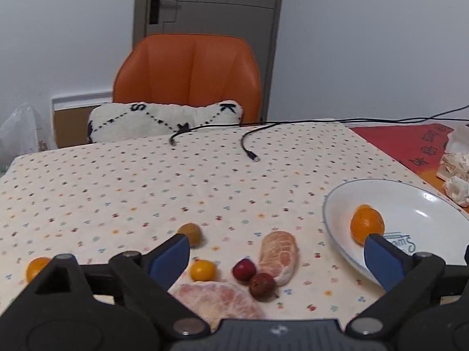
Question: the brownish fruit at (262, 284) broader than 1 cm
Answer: yes

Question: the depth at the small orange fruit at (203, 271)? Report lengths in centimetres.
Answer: That's 25.9 cm.

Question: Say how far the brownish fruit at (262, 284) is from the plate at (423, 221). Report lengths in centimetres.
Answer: roughly 24.8 cm

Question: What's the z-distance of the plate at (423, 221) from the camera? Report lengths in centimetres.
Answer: 37.8 cm or so.

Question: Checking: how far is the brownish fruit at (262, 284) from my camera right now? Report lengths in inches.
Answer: 9.9 in or so.

